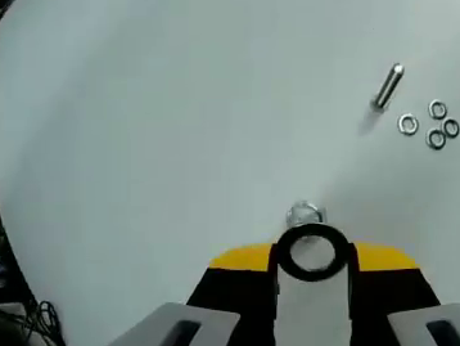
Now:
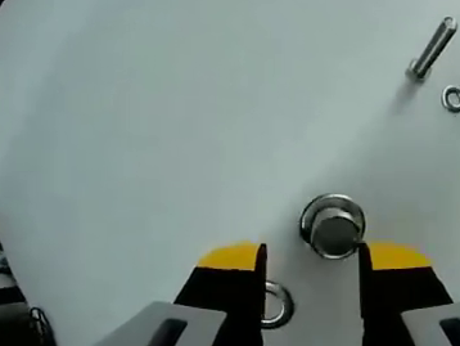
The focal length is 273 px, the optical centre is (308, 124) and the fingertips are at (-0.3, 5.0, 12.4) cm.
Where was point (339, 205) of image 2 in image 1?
[316, 212]
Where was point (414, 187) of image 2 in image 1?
[374, 197]
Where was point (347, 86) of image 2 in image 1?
[322, 114]
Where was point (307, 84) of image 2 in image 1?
[291, 111]
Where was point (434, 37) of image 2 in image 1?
[388, 78]
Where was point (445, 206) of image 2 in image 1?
[400, 213]
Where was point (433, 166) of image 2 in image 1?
[390, 180]
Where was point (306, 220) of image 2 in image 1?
[287, 226]
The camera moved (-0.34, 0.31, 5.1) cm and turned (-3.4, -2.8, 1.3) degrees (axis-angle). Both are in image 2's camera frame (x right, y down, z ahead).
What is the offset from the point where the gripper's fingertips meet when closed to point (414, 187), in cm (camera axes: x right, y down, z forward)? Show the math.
In image 1: (374, 197)
Lens distortion: too large to triangulate
Depth by eye ≈ 15.9 cm
Right of the camera ≈ 6.6 cm
Down from the camera ≈ 3.9 cm
From the fingertips = (right, down, depth) - fingertips = (6.6, 3.9, 15.9) - (-0.3, 5.0, 12.4) = (6.9, -1.1, 3.5) cm
Between the fingers? no
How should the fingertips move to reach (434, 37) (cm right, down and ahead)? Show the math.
In image 1: (388, 78)
Lens distortion: too large to triangulate
Depth by eye ≈ 13.6 cm
Right of the camera ≈ 7.1 cm
Down from the camera ≈ -4.8 cm
From the fingertips = (right, down, depth) - fingertips = (7.1, -4.8, 13.6) - (-0.3, 5.0, 12.4) = (7.4, -9.8, 1.2) cm
Between the fingers? no
